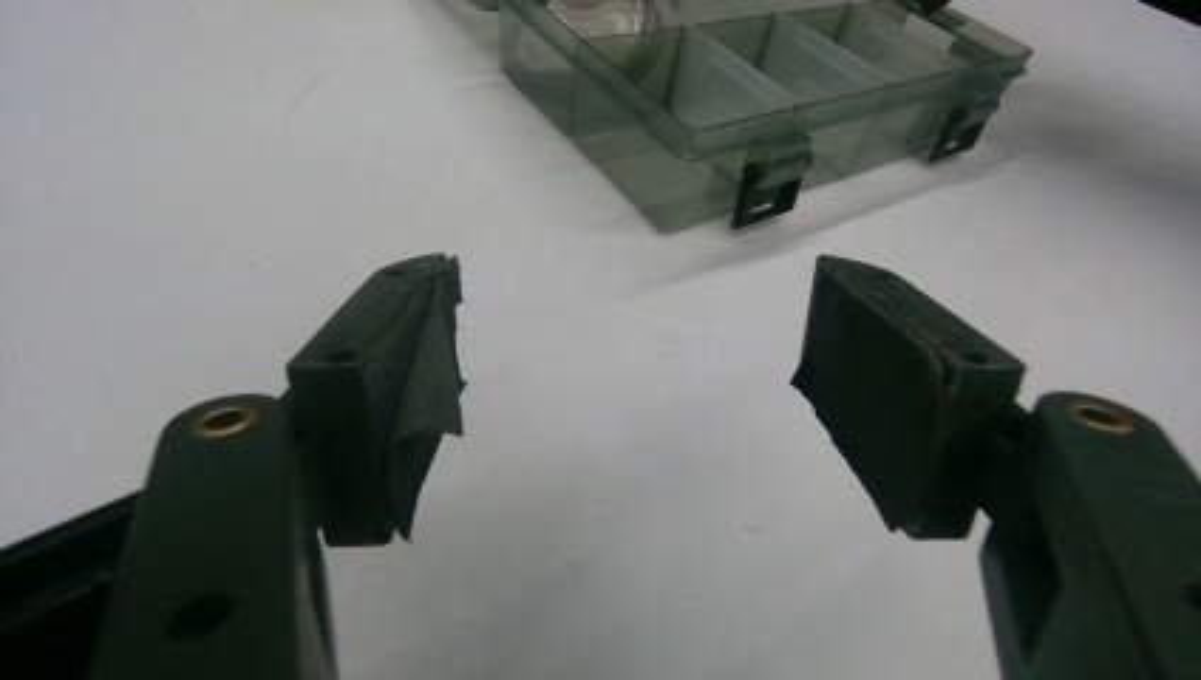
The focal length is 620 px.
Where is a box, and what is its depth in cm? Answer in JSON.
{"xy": [732, 103], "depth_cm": 22.6}
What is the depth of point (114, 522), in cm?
6.3
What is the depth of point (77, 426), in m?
0.139
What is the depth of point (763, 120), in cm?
19.3
